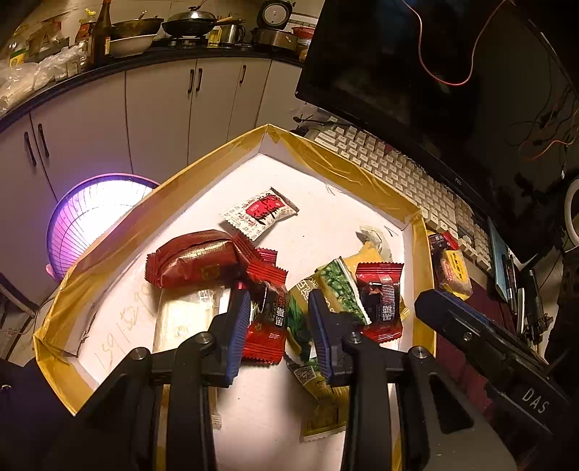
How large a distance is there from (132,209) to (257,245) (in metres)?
0.10

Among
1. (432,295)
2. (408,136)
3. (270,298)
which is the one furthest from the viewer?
(408,136)

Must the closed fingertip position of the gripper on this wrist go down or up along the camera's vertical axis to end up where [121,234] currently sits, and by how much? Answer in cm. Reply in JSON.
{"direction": "up", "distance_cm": 3.7}

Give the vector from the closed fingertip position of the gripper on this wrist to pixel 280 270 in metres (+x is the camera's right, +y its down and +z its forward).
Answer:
(0.001, -0.013, 0.017)

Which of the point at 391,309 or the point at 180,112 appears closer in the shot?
the point at 391,309

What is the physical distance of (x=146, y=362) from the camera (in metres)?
0.06

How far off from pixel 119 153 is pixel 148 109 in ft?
0.71

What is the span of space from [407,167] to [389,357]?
1.197 feet

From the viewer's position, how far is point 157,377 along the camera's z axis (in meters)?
0.06

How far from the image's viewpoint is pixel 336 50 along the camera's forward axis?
0.883ft

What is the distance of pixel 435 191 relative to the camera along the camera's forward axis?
32.1 centimetres

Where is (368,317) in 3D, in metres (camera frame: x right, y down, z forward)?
(0.058, 0.052, 0.131)

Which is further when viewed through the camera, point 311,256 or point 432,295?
point 311,256

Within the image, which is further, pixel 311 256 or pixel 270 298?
pixel 311 256

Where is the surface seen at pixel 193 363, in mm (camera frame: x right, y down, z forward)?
(-29, 43, 64)

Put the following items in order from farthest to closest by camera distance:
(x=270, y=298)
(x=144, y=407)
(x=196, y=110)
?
(x=196, y=110), (x=270, y=298), (x=144, y=407)

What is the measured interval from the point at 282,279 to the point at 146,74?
937 millimetres

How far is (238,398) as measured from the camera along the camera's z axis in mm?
108

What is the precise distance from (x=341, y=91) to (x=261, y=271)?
14.16 inches

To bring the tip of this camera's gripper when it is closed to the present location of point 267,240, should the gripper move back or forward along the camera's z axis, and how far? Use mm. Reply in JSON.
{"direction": "forward", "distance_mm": 64}

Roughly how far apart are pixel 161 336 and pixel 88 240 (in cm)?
43.7

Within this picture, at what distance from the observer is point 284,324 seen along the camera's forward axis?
0.421 feet

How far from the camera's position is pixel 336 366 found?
66mm

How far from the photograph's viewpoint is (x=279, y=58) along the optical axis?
1195 millimetres

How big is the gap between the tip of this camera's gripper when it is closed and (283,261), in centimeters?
5.7

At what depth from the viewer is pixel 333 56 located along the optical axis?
0.28 metres

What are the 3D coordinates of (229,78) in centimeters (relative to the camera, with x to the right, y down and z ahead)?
(-28.6, -91.2, 102.5)
